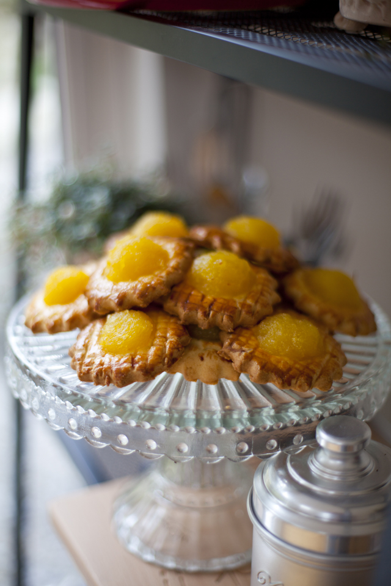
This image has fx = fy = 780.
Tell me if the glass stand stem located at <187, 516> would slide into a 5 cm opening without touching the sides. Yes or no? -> No
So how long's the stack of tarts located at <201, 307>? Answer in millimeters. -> close to 230 mm
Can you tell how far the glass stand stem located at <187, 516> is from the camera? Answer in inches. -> Approximately 25.5 in.
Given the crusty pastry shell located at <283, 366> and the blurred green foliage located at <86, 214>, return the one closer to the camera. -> It's the crusty pastry shell.
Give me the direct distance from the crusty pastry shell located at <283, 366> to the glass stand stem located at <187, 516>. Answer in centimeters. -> About 21.5 cm apart.
